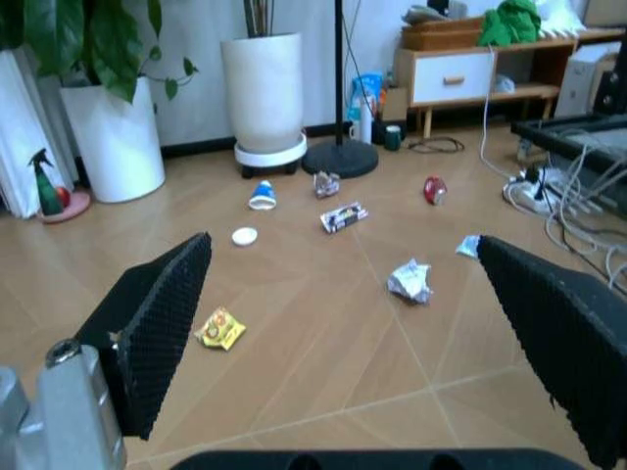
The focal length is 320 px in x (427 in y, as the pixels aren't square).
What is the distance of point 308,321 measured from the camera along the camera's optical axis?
869mm

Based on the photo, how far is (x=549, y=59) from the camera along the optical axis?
6.439 feet

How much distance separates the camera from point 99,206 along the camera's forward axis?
1491 mm

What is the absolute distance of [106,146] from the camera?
1.41m

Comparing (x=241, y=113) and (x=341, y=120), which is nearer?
(x=241, y=113)

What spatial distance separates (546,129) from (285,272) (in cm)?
133.3

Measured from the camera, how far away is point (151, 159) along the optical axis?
1.56 meters

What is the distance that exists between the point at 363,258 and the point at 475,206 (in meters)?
0.56

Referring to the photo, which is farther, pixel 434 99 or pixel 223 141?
pixel 223 141

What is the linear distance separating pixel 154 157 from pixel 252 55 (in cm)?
63.7

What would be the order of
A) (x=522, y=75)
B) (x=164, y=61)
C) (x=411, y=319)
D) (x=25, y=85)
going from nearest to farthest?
1. (x=411, y=319)
2. (x=25, y=85)
3. (x=164, y=61)
4. (x=522, y=75)

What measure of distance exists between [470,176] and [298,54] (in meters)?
0.93

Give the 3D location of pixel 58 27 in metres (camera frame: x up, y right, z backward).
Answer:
(0.562, -0.917, -1.123)

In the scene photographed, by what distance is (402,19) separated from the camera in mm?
1843

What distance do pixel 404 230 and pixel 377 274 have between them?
0.819ft

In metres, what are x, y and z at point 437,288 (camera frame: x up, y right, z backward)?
(-0.117, 0.373, -0.937)

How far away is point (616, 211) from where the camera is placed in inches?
45.01

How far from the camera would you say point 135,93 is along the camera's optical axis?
4.676 ft

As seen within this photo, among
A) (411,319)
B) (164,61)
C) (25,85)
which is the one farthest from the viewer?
(164,61)

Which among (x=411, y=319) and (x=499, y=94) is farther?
(x=499, y=94)

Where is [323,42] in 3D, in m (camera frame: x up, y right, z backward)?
(0.881, 0.071, -1.917)

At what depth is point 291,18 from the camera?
185.3 centimetres

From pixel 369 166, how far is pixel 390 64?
73.0 centimetres
